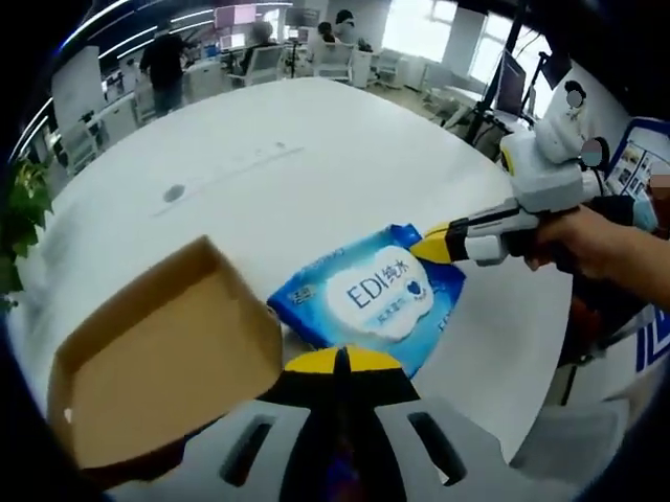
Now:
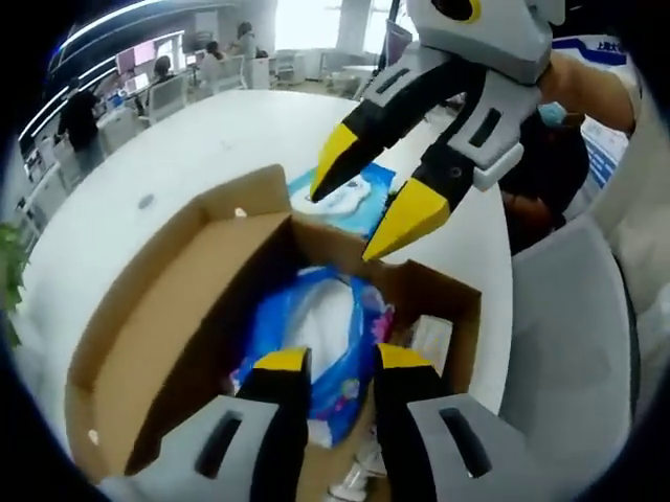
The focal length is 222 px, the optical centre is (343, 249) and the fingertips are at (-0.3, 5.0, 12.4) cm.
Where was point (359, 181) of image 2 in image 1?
[423, 284]
